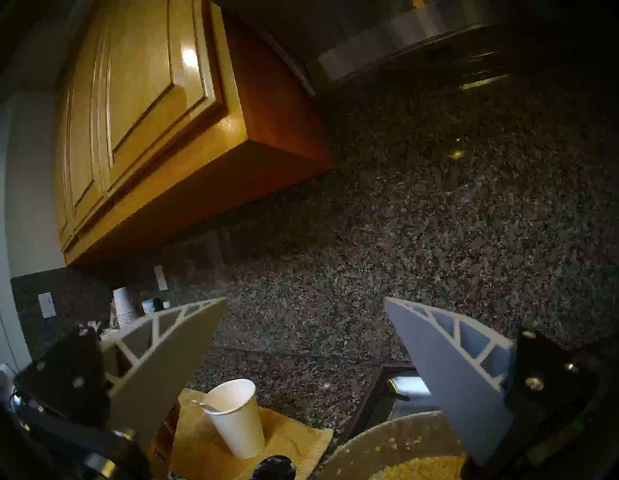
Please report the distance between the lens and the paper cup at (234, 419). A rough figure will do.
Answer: 308 mm
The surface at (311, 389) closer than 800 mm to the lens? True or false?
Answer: true
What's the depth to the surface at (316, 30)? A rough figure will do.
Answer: 358 mm
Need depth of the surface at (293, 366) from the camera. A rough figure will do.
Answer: 598 mm
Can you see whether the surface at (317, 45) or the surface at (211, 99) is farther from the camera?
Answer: the surface at (317, 45)
